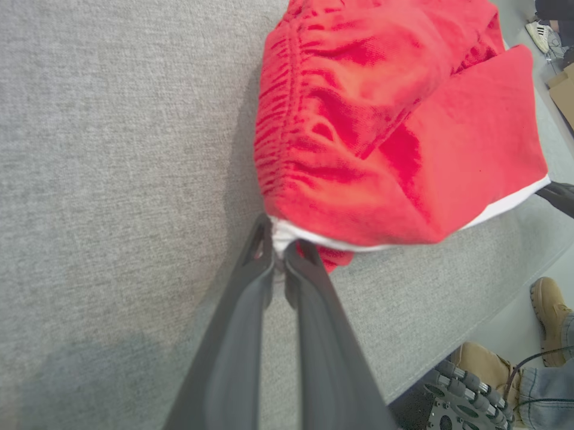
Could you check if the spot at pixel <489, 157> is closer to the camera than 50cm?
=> yep
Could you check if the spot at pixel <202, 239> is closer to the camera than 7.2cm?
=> nope
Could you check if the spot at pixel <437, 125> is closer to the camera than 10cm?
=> nope
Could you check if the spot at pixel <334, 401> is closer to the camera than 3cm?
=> nope
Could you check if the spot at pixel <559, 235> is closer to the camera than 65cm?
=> yep
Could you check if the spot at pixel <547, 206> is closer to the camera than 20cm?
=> nope
